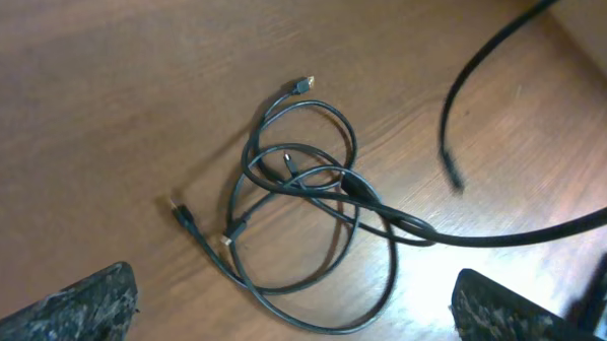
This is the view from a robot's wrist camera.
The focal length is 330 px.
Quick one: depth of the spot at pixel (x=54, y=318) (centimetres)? 6.3 cm
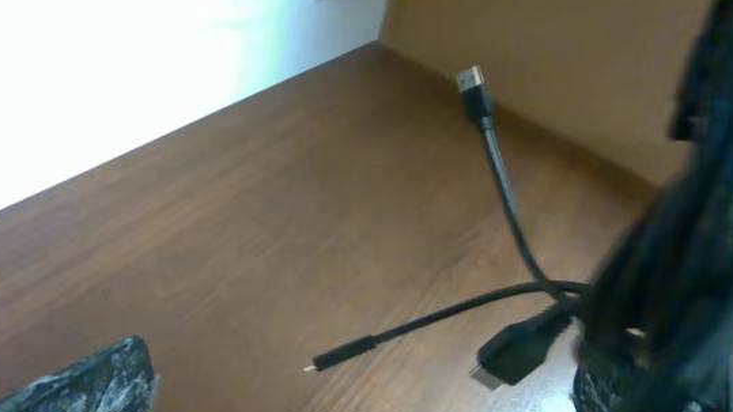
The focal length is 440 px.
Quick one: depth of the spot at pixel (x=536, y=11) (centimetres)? 77.6 cm
